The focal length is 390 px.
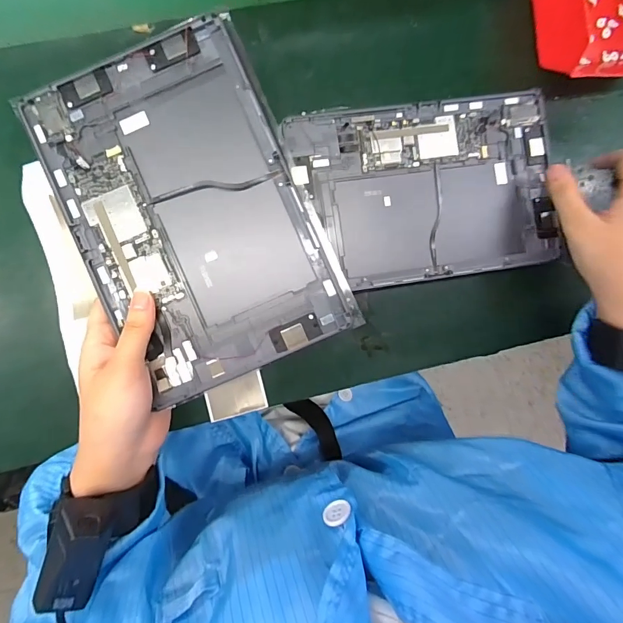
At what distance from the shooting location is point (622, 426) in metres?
0.335

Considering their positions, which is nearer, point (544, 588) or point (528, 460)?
point (544, 588)

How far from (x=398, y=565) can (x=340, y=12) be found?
44.7cm

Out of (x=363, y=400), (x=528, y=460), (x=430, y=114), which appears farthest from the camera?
(x=363, y=400)

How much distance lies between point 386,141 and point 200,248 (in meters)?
0.204

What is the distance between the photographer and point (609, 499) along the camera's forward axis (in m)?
0.263

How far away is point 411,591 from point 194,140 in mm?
316

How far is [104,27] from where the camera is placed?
1.096ft

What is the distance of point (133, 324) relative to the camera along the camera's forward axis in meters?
0.268

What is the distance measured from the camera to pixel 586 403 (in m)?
0.365

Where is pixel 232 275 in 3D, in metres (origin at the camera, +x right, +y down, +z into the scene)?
(-0.061, -0.029, 0.289)

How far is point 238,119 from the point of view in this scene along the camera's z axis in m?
0.279

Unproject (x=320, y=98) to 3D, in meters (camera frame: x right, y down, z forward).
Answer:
(0.008, -0.220, 0.376)

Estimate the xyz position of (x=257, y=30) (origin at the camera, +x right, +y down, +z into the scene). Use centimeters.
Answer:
(-5.4, -27.5, 34.8)

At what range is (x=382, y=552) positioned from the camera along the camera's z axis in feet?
0.769

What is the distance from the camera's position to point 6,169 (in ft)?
1.107

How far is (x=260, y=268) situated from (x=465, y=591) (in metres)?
0.222

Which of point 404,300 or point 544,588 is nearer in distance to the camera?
point 544,588

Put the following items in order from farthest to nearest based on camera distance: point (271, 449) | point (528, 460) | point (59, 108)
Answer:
point (271, 449) → point (528, 460) → point (59, 108)

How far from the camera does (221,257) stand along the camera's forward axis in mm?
287

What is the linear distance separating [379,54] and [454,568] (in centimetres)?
42.5

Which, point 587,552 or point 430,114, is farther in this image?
point 430,114

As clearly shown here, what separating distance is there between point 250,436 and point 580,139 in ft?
1.659
